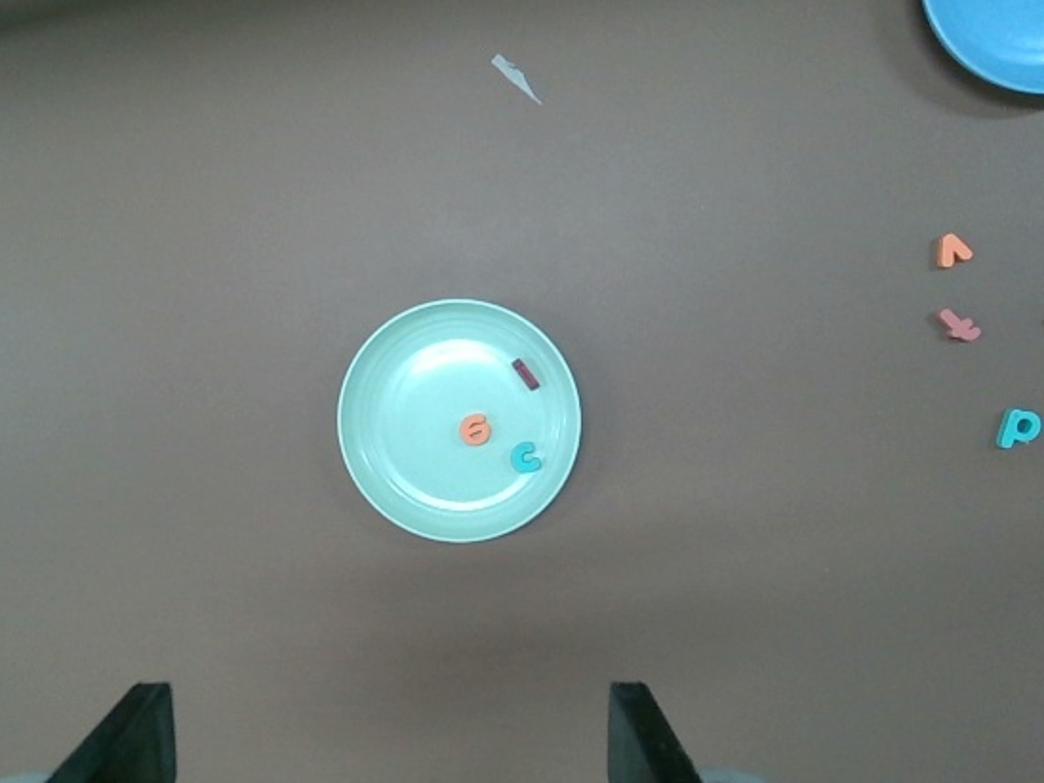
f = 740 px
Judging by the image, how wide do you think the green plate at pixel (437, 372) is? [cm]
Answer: Approx. 19.5 cm.
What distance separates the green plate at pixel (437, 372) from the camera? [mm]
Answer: Approx. 611 mm.
